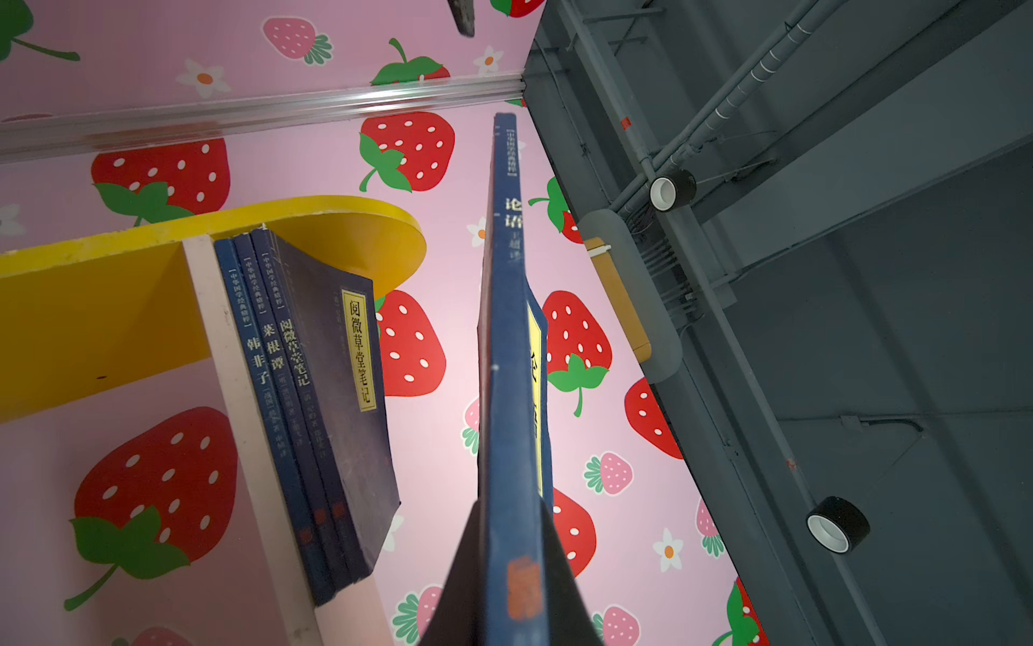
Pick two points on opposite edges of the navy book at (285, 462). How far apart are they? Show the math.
Physical span ≈ 18.1 cm
Opposite edges: (220, 240), (326, 602)
Apparent span = √((326 - 220)² + (602 - 240)²) = 377 px
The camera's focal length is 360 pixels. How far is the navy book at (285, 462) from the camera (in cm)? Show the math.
Depth = focal length · physical span / apparent span = 360 · 18.1 / 377 = 17.3 cm
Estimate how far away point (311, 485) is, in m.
0.181
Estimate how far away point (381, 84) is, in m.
0.674
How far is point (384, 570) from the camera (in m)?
0.510
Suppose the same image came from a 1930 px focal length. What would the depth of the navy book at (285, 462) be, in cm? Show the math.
Depth = focal length · physical span / apparent span = 1930 · 18.1 / 377 = 92.7 cm
